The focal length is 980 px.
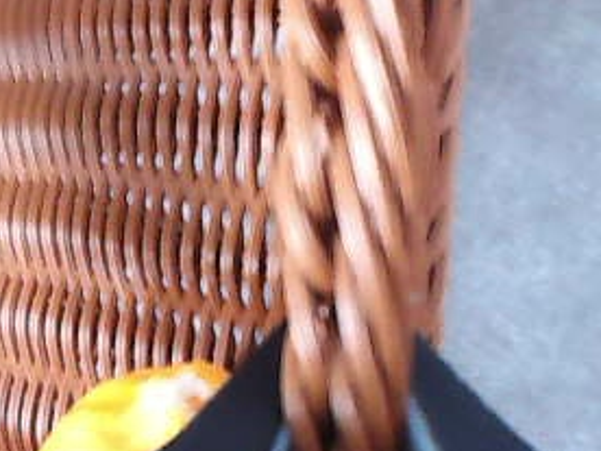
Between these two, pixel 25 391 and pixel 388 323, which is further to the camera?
pixel 25 391

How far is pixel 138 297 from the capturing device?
210 mm

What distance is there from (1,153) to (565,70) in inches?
6.06

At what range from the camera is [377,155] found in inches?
3.93

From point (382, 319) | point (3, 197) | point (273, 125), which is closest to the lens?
point (382, 319)

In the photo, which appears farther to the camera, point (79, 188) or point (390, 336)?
point (79, 188)

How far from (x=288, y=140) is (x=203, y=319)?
0.329 feet

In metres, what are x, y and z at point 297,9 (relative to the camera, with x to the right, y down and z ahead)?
(0.000, -0.023, 0.103)

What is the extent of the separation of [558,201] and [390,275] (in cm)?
18.4

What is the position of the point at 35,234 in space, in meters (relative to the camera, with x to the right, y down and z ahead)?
(-0.060, 0.002, 0.228)

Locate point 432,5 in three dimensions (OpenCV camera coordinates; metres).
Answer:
(0.015, -0.025, 0.110)

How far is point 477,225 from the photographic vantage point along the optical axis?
288mm

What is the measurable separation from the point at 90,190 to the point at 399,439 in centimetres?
13.4

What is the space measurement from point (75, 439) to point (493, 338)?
13.8 cm

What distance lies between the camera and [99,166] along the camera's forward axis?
217 mm

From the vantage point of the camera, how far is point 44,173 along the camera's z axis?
0.746 ft

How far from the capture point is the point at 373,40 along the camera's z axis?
0.099m

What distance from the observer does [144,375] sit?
19.1cm

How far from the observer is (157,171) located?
0.207 meters

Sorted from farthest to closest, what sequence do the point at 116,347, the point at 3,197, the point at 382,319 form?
the point at 3,197 → the point at 116,347 → the point at 382,319

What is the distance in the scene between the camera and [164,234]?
20.5 cm

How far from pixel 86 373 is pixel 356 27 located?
13.9cm

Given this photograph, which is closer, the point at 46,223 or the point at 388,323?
the point at 388,323
